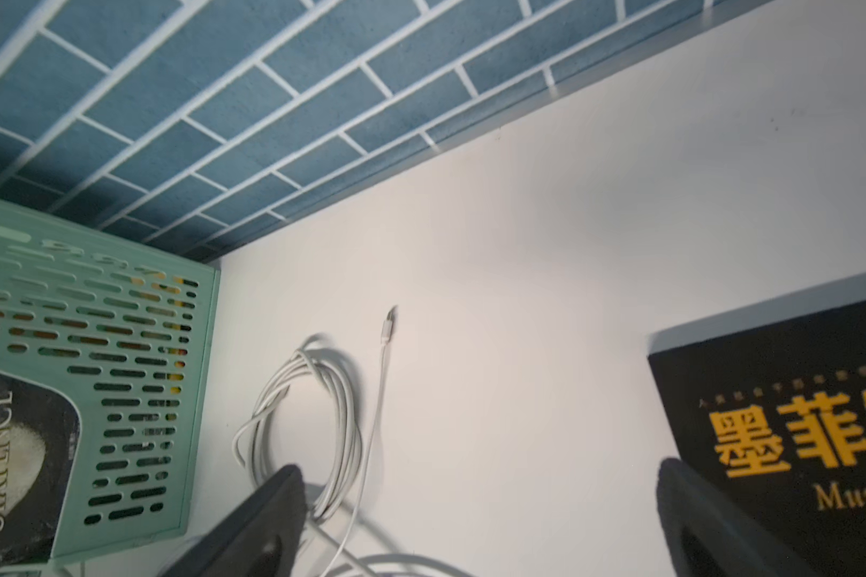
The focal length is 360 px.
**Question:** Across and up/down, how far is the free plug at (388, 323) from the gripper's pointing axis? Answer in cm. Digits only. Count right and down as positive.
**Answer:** [-7.0, 8.8]

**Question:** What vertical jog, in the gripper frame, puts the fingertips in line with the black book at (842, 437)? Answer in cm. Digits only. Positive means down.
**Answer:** 5.0

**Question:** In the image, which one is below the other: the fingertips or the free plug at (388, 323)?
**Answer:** the fingertips

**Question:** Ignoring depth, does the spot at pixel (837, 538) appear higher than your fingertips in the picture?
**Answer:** no

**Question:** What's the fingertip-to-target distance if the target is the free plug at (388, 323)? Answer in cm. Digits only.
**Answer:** 22.1

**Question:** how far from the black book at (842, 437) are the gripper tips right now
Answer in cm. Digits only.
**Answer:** 18.4

